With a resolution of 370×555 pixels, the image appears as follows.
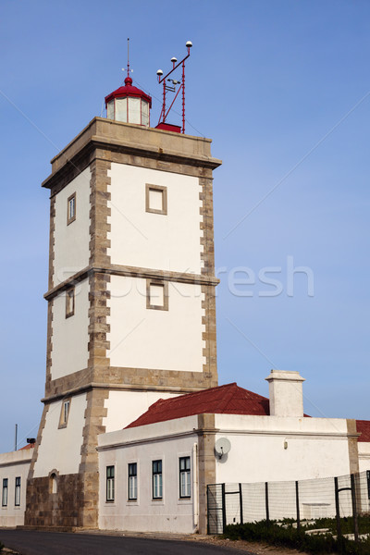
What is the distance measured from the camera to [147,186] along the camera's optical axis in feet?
113

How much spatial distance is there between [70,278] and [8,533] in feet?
35.1

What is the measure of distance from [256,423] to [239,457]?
124 centimetres

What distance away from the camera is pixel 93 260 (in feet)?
106

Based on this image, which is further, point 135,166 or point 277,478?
point 135,166

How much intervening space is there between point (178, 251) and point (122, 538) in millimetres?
14084

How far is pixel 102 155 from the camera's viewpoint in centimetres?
3347

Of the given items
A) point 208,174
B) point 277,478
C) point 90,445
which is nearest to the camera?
point 277,478

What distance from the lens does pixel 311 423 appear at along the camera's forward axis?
26562mm

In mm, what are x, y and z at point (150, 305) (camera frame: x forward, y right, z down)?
(33281, -1432, 1164)

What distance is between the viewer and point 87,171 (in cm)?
3422

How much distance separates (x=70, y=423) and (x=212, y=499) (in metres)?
10.2

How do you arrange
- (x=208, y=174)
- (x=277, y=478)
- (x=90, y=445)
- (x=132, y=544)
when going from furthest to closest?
(x=208, y=174) > (x=90, y=445) > (x=277, y=478) > (x=132, y=544)

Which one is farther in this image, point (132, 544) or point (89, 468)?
point (89, 468)

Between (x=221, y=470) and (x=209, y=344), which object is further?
(x=209, y=344)

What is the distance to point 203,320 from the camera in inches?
1353

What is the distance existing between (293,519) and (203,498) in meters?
2.80

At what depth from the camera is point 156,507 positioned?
26328 millimetres

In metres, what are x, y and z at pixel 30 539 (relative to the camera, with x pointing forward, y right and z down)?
(24.12, -4.61, 7.85)

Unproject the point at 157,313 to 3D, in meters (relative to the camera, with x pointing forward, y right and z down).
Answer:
(33.34, -1.13, 1.47)

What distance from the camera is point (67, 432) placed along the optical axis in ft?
107

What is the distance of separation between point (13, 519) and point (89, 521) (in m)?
9.86

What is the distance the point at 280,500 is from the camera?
23922 millimetres
